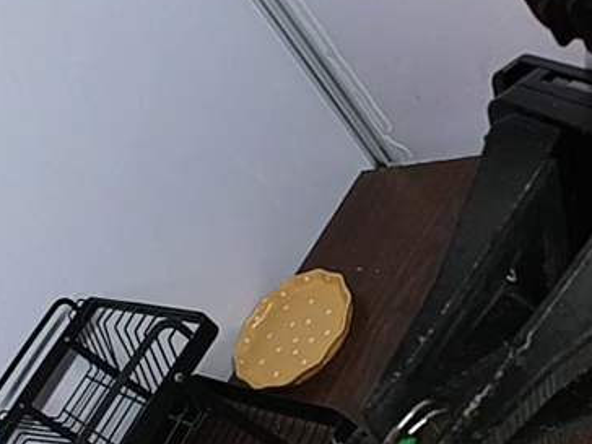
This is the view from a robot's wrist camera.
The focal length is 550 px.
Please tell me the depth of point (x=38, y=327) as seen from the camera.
58 cm
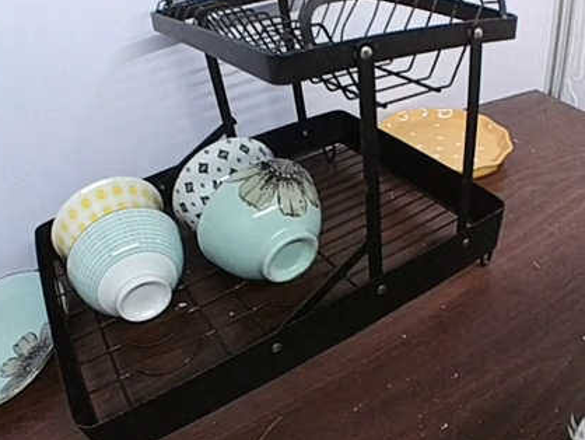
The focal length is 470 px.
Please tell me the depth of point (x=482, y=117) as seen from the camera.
66 cm
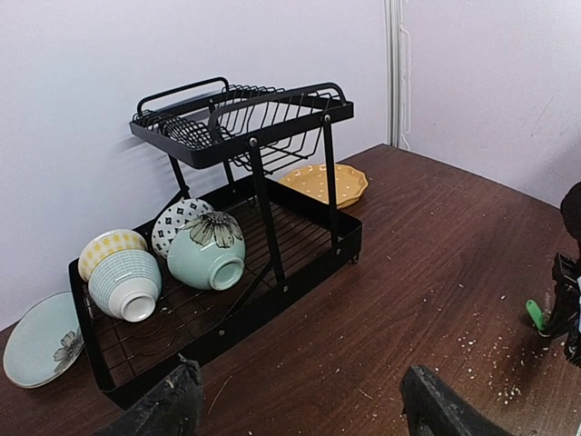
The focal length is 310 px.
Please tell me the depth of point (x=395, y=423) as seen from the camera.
26 cm
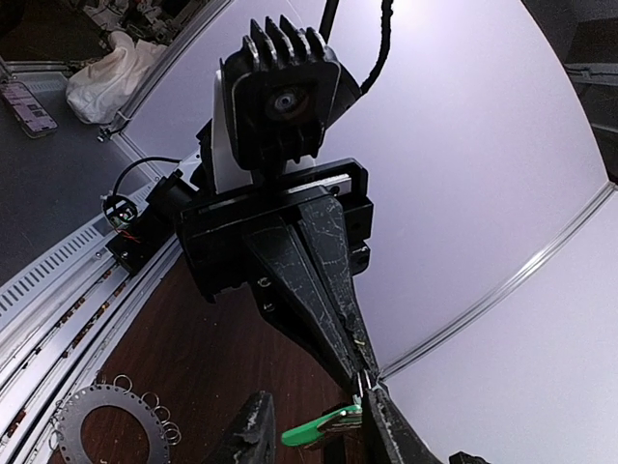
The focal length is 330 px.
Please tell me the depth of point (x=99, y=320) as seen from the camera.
36 cm
